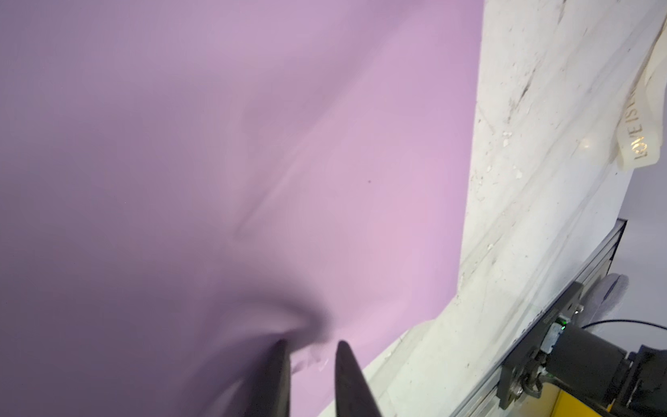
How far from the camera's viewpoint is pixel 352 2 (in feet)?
0.22

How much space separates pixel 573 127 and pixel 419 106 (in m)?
0.19

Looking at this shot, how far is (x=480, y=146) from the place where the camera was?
140mm

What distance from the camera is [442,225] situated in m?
0.14

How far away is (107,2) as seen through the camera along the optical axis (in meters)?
0.05

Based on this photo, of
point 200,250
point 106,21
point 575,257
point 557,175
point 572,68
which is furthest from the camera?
point 575,257

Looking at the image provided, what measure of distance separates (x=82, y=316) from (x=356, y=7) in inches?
3.73

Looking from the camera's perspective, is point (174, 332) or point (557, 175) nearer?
point (174, 332)

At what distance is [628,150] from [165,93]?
411 millimetres

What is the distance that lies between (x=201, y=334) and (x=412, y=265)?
0.09 meters

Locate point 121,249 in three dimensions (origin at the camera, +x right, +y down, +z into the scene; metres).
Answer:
(-0.048, 0.009, 0.058)

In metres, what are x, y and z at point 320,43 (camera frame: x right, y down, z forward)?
(-0.004, -0.038, 0.066)

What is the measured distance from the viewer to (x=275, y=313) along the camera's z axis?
0.09m

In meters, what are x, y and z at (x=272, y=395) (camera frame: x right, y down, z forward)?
(-0.016, 0.045, 0.070)

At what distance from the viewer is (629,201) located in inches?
19.37

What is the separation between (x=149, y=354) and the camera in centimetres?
6.9

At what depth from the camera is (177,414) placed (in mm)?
79

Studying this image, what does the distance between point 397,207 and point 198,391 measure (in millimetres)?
88

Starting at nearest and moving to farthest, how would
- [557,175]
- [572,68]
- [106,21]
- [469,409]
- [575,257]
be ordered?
[106,21]
[572,68]
[557,175]
[469,409]
[575,257]

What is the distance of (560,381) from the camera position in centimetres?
32.2

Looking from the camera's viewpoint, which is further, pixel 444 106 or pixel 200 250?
pixel 444 106

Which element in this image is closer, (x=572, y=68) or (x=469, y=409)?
(x=572, y=68)

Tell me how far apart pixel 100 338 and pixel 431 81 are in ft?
0.39
